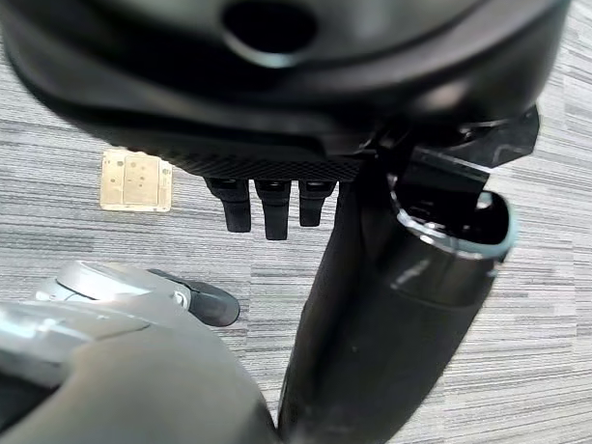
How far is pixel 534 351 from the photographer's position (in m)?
0.700

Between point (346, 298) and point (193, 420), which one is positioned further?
point (193, 420)

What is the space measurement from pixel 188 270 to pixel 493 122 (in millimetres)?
552

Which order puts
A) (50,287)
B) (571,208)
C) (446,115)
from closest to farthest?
(446,115) → (50,287) → (571,208)

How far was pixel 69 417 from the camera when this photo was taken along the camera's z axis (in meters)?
0.059

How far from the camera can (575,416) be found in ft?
2.327

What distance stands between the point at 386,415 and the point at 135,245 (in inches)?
21.64

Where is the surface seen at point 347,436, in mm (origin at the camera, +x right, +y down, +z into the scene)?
(16, 66, 86)

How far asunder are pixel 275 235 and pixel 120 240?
1.509 feet

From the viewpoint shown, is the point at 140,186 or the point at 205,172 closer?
the point at 205,172

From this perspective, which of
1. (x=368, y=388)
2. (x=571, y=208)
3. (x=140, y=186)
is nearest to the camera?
(x=368, y=388)

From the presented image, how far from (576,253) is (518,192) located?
9.75 inches

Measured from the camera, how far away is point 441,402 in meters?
0.641

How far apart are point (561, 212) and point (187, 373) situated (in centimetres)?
98.6

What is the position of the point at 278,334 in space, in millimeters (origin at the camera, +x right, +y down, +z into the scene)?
(-35, 229, 587)

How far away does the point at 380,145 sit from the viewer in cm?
6.4

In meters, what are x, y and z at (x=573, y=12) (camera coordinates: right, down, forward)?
(0.792, -0.601, 0.801)

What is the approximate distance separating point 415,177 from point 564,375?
102.9 centimetres

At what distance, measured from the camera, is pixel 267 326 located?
58.3cm

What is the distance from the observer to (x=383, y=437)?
89mm

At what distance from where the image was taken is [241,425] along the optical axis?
12.1 cm

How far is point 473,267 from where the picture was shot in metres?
0.057
